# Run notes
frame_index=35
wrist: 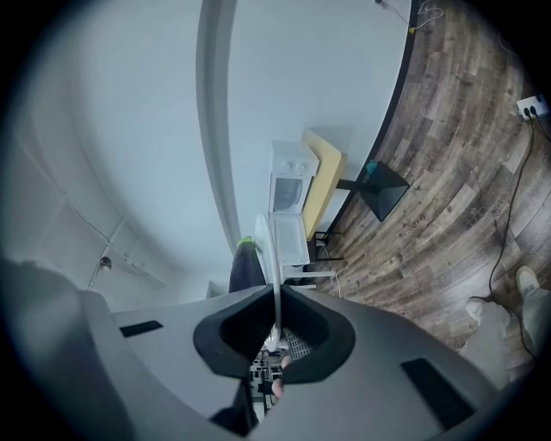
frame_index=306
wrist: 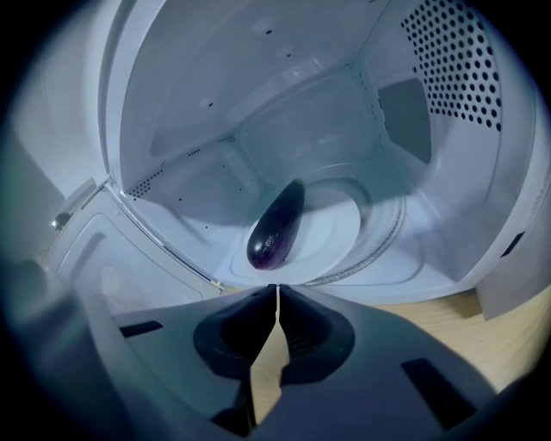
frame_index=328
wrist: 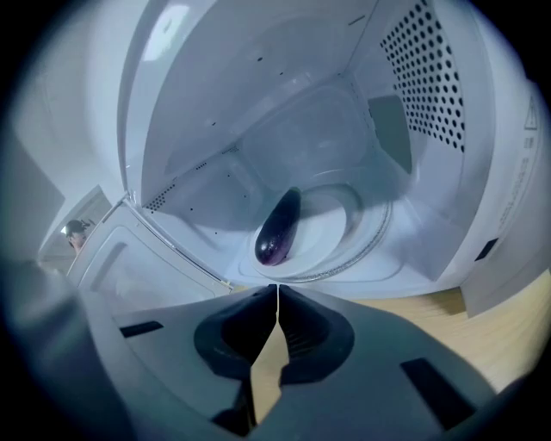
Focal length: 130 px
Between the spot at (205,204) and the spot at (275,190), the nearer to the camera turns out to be the spot at (205,204).
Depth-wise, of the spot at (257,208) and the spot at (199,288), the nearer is the spot at (199,288).
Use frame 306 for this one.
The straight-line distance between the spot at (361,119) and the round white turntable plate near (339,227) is 20 cm.
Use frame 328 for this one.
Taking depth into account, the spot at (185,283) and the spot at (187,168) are 20 cm apart.
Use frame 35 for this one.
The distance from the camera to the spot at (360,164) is 112 cm.
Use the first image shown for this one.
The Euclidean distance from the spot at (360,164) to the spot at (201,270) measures 314 cm.
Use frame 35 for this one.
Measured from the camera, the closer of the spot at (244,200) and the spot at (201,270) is the spot at (244,200).
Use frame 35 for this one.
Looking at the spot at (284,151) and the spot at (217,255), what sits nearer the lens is the spot at (284,151).
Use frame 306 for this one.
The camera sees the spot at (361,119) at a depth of 17 cm.
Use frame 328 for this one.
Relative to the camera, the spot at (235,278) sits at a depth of 21 cm.
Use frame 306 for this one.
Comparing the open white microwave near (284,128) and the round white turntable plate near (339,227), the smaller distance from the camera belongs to the round white turntable plate.
